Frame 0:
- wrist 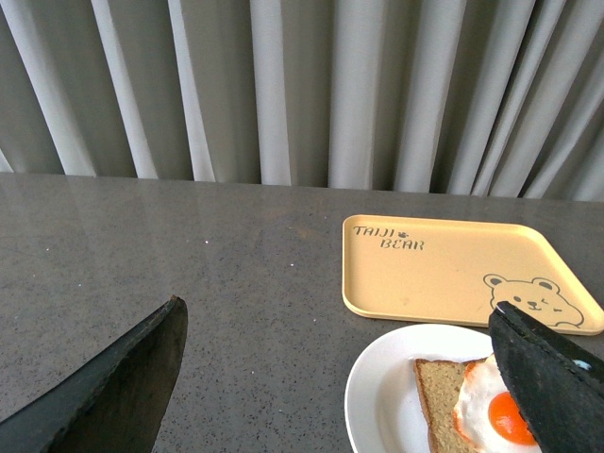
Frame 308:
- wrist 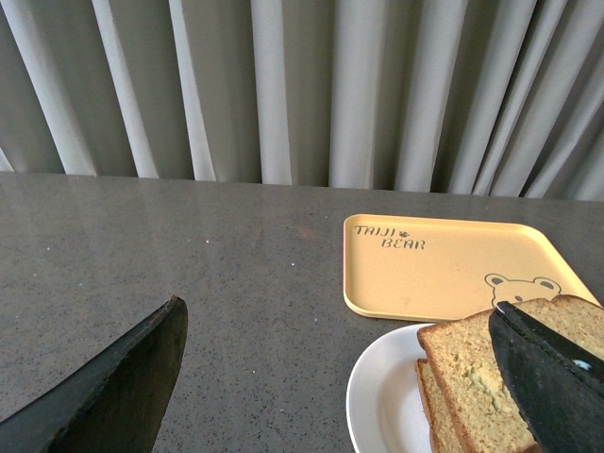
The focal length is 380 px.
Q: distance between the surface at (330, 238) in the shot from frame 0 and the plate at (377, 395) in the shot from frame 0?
287 mm.
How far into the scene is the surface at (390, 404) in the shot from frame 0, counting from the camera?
343 mm.
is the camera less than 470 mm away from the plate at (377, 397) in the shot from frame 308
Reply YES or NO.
YES.
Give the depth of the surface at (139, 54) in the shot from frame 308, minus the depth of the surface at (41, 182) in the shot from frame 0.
-141 mm.
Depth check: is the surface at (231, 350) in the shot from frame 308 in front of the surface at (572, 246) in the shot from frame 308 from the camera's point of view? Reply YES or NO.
YES.
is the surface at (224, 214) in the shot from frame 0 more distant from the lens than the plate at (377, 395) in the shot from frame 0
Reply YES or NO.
YES.
